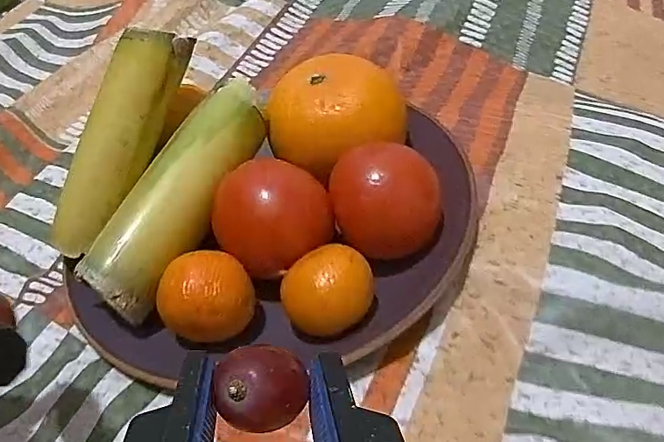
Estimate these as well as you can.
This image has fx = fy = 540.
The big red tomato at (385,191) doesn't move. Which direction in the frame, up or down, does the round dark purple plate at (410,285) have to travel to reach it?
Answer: Up.
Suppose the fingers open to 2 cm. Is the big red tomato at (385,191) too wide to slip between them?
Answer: Yes.
